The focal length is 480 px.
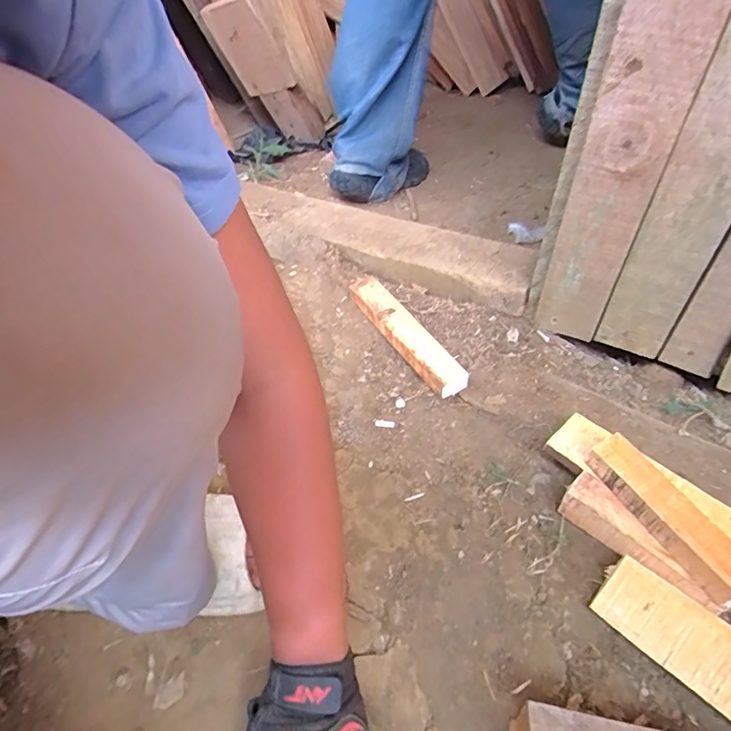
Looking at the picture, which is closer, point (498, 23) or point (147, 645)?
point (147, 645)

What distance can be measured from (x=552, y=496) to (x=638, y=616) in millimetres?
157

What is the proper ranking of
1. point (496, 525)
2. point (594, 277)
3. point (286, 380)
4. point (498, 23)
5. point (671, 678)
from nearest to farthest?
point (286, 380), point (671, 678), point (496, 525), point (594, 277), point (498, 23)

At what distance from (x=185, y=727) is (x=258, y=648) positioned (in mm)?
86

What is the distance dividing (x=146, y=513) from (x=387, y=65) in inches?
41.53

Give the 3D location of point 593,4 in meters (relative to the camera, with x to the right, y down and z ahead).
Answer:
(0.461, -0.729, 0.974)

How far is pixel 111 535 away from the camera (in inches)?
6.90

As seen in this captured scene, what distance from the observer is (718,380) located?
0.672m

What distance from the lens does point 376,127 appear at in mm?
1049

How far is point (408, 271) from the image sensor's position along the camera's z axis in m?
0.845

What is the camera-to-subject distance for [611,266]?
2.056ft

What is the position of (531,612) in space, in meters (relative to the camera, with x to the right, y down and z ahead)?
(0.171, 0.254, 0.496)

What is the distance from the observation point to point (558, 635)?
0.482 metres

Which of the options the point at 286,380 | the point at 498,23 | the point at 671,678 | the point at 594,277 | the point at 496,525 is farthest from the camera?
the point at 498,23

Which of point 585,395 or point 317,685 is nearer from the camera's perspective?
point 317,685

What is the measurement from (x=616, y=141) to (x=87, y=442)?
62.7cm

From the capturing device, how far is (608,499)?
20.93 inches

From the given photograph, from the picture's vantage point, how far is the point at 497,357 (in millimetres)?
741

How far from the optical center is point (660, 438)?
2.049 ft

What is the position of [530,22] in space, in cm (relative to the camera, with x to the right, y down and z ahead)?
(55.6, -115.2, 161.9)

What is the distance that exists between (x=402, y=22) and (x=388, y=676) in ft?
3.587

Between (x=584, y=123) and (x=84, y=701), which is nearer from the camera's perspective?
(x=84, y=701)

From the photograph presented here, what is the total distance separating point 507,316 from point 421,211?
46.4cm
